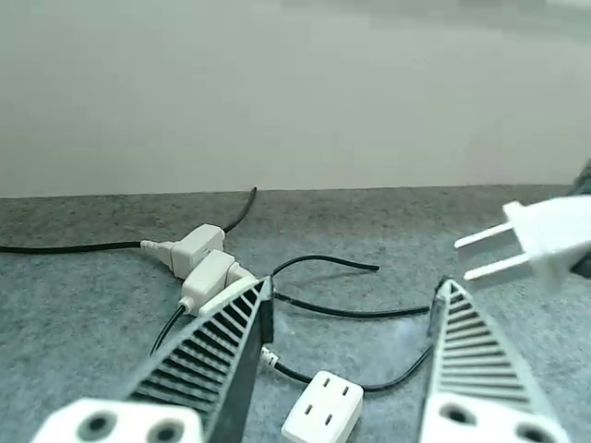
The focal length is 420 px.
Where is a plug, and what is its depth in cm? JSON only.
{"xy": [325, 414], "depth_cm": 22.2}
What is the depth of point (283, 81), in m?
0.442
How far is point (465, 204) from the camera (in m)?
0.527
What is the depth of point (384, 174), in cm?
53.6
